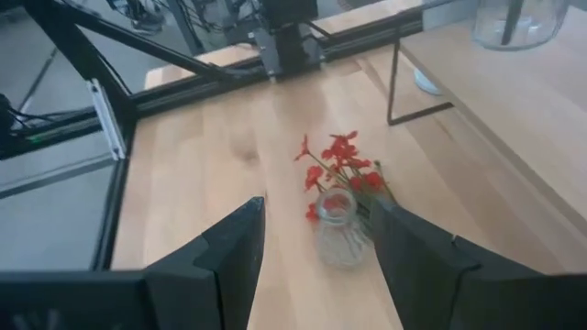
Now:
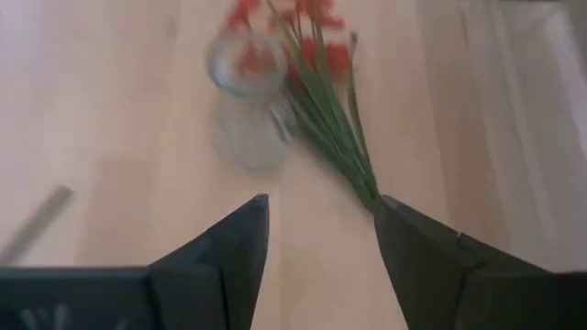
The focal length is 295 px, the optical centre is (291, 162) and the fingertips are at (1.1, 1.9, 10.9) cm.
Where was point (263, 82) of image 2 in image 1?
[347, 212]
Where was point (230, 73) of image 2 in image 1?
[325, 212]
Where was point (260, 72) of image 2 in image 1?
[341, 207]
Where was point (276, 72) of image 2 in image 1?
[351, 206]
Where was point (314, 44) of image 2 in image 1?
[357, 178]
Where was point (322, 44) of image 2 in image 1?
[361, 176]
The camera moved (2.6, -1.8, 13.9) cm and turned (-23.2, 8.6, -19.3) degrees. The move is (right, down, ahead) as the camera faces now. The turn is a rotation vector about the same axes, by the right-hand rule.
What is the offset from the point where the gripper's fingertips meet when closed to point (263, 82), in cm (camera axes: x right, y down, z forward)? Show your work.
Match in image 1: (347, 212)
Lens distortion: small
With the camera's turn undone = (347, 212) rotated by (23.2, -8.6, 19.3) degrees = (303, 101)
Shift in x = 303 - 263 = 40 px
Pixels from centre = 303 - 291 = 12 px
Depth = (focal length * move right - pixels from centre * move ahead) / shift = (295 * 2.6 - 12 * 13.9) / 40 = (767 - 166.8) / 40 = 600.2 / 40 = 15.0 cm
Right of the camera = (x - centre x) * depth / focal length = (263 - 291) * 15.0 / 295 = -1.4 cm
Down from the camera = (y - centre y) * depth / focal length = (82 - 162) * 15.0 / 295 = -4.1 cm
Offset = (right, down, depth) - fingertips = (-1.4, -4.1, 15.0) - (1.1, 1.9, 10.9) = (-2.5, -6.0, 4.1) cm
If I closed now, would that point be between the fingertips? no
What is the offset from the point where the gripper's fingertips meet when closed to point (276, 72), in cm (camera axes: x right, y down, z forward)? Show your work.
Match in image 1: (351, 206)
Lens distortion: small
With the camera's turn undone = (351, 206) rotated by (23.2, -8.6, 19.3) degrees = (309, 97)
Shift in x = 309 - 276 = 33 px
Pixels from centre = 309 - 291 = 18 px
Depth = (focal length * move right - pixels from centre * move ahead) / shift = (295 * 2.6 - 18 * 13.9) / 33 = (767 - 250.2) / 33 = 516.8 / 33 = 15.7 cm
Right of the camera = (x - centre x) * depth / focal length = (276 - 291) * 15.7 / 295 = -0.8 cm
Down from the camera = (y - centre y) * depth / focal length = (72 - 162) * 15.7 / 295 = -4.8 cm
Offset = (right, down, depth) - fingertips = (-0.8, -4.8, 15.7) - (1.1, 1.9, 10.9) = (-1.9, -6.7, 4.8) cm
If I closed now, would that point be between the fingertips? no
